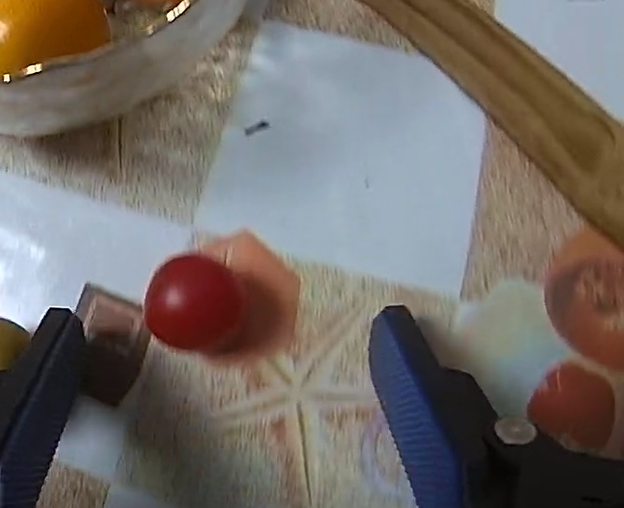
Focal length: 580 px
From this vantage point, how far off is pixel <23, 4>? Pixel <23, 4> sits about 10.7cm away.
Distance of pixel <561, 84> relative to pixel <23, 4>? That's roughly 13.8cm.
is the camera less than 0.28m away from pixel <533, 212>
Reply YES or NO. YES.
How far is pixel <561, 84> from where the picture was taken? It's about 14.1cm away.
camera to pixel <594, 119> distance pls The camera is 13.9cm from pixel <594, 119>.
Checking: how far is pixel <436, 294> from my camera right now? Close to 13.5cm.
